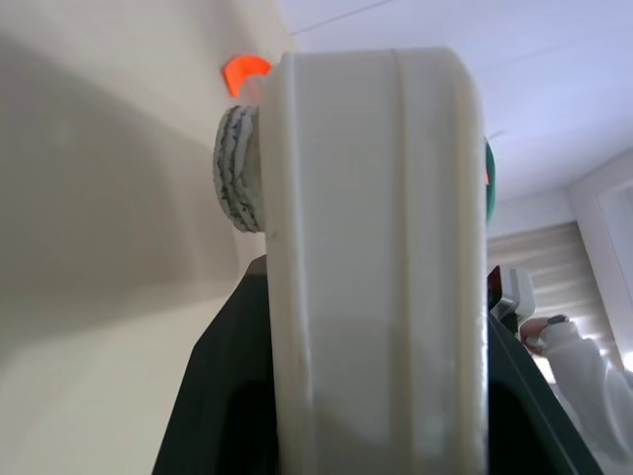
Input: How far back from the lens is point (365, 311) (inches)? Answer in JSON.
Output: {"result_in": 2.3}
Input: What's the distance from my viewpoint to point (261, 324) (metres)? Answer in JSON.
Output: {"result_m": 0.068}
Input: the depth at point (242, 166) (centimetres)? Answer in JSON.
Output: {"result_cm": 6.7}
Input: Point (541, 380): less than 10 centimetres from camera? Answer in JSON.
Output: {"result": true}
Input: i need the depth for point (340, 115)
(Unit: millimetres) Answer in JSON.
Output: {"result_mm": 57}
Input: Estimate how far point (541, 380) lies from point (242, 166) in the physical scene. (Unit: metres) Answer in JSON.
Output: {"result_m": 0.063}
